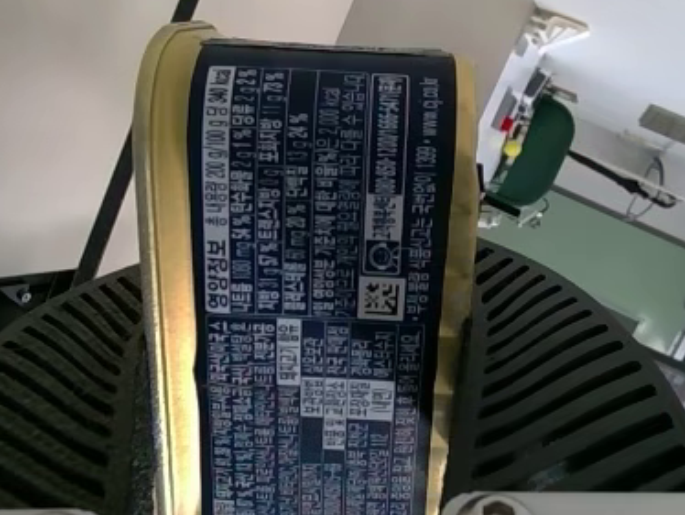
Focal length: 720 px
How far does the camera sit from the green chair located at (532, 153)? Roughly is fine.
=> 97 in.
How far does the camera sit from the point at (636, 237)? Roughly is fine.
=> 152 in.
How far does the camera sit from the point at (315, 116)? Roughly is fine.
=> 4 in.
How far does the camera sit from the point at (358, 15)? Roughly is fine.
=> 35 in.
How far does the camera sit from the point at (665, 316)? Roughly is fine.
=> 154 in.
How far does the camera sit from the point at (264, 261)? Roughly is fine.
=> 4 in.
